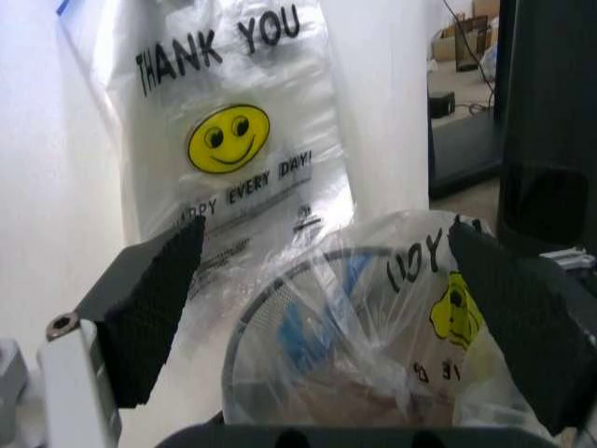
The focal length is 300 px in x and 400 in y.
Query: Tell me which of point (335,33) and point (19,270) sits nearer to the lens. Answer in JSON.
Result: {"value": "point (19,270)"}
Query: Tell me the distance between point (350,57) and point (16,133). Measure in centimetres. Answer in JSON.
Result: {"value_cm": 47.6}
Query: Give me the depth of point (350,57). Measure in centimetres. Answer in JSON.
Result: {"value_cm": 54.4}
Query: Give me the depth of point (127,138). Measure in centimetres. Answer in JSON.
Result: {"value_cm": 27.4}
